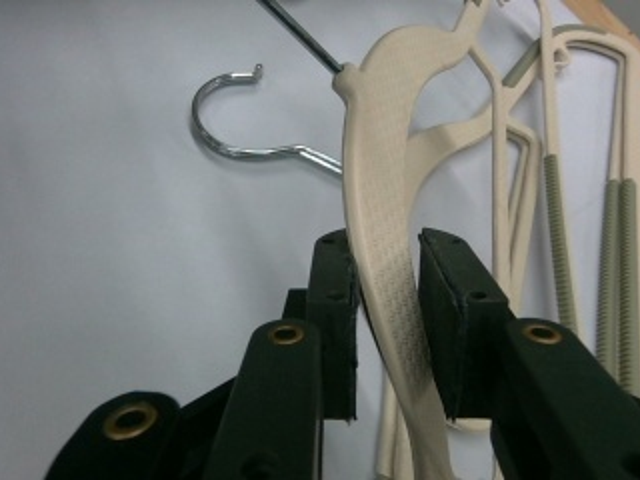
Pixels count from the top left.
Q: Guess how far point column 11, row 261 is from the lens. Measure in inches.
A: About 5.6 inches from the camera.
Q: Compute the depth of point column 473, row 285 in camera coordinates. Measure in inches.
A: It's roughly 3.0 inches from the lens.
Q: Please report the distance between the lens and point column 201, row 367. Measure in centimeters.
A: I'd estimate 13.7 centimeters.
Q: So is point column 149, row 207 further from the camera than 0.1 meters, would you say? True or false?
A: True
